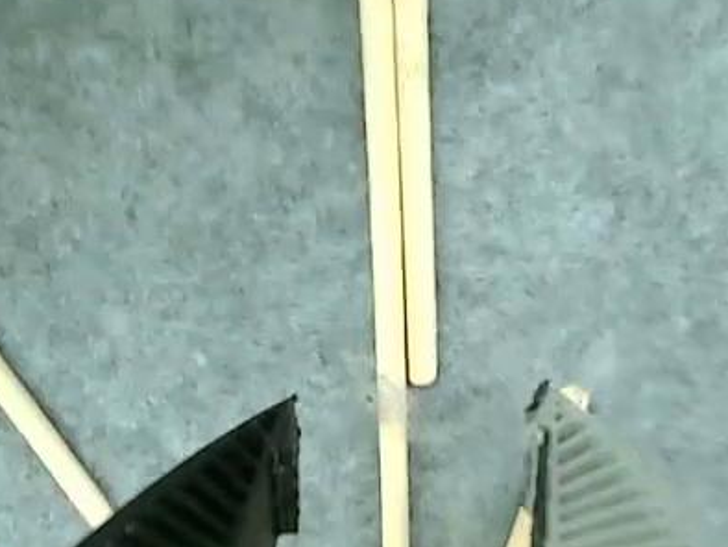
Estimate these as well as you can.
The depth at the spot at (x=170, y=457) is 163 mm.
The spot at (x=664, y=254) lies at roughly 147 mm from the camera.
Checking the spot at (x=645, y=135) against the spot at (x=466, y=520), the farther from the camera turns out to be the spot at (x=466, y=520).
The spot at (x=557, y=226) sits 144 mm from the camera.
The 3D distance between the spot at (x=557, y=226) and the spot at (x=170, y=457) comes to 85 mm.
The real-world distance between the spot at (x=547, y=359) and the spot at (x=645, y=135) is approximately 43 mm.
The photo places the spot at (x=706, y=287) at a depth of 150 mm.
